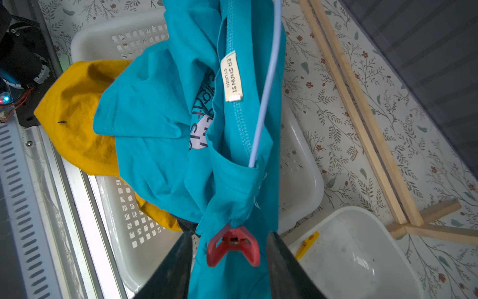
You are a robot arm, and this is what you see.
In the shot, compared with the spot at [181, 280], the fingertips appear higher.
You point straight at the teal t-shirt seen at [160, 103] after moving 0.07 metres left and 0.05 metres up.
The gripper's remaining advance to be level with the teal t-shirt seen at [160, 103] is 0.10 metres.
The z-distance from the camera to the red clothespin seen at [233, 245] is 0.11 metres.
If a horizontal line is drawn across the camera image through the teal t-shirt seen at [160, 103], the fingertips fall below it.
